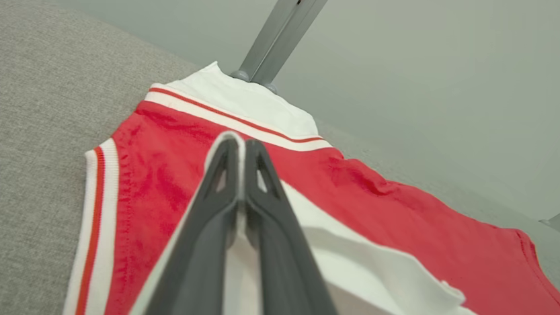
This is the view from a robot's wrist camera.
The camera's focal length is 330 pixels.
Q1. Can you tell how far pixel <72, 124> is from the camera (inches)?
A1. 7 inches

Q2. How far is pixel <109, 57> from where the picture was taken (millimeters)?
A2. 233 millimeters

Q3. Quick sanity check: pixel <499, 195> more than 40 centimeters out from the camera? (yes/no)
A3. yes

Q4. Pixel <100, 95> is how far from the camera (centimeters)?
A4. 20 centimeters

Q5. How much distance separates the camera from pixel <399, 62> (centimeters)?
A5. 65 centimeters

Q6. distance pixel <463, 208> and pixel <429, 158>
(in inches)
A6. 19 inches

